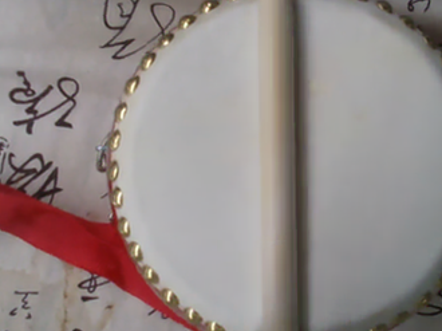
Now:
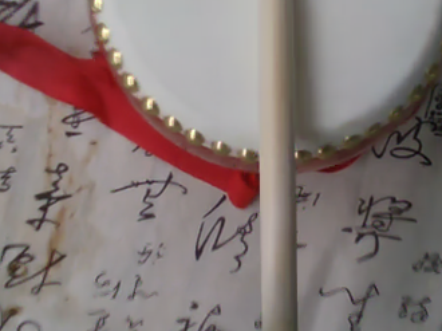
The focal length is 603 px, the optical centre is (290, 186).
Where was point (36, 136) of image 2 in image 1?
[52, 301]
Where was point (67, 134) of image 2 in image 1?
[83, 299]
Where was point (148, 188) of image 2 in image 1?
out of view
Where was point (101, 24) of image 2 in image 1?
[122, 223]
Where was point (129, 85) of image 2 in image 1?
[149, 282]
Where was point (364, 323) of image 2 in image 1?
out of view
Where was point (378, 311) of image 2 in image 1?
out of view
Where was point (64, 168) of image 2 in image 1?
out of view
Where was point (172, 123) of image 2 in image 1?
[192, 320]
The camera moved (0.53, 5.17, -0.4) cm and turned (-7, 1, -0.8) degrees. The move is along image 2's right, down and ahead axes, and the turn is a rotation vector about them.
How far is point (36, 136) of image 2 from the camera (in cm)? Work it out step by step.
Match in image 1: (52, 301)
Lens distortion: small
Corrected for the turn = (52, 301) rotated by (7, -1, 0.8) degrees = (42, 223)
Disparity in y = 223 − 136 = 87 px
Pixels from centre = 223 − 186 = 37 px
Depth = (focal length × move down − pixels from centre × move ahead) / disparity = (603 × 5.17 − 37 × (-0.4)) / 87 = (3117.51 − (-14.8)) / 87 = 3132.31 / 87 = 36.0 cm
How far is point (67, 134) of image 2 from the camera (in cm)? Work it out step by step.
Match in image 1: (83, 299)
Lens distortion: small
Corrected for the turn = (83, 299) rotated by (7, -1, 0.8) degrees = (73, 222)
Disparity in y = 222 − 134 = 88 px
Pixels from centre = 222 − 186 = 36 px
Depth = (focal length × move down − pixels from centre × move ahead) / disparity = (603 × 5.17 − 36 × (-0.4)) / 88 = (3117.51 − (-14.4)) / 88 = 3131.91 / 88 = 35.6 cm
